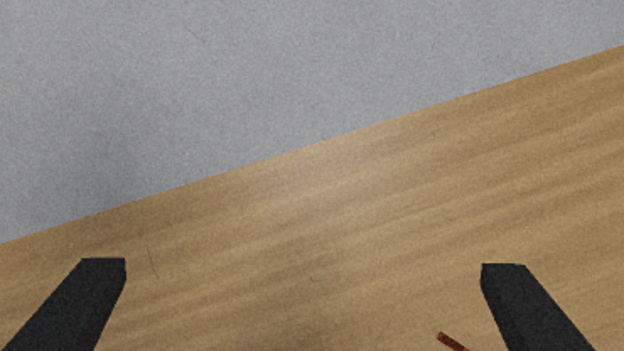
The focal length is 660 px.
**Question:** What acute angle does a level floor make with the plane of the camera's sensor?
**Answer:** 5 deg

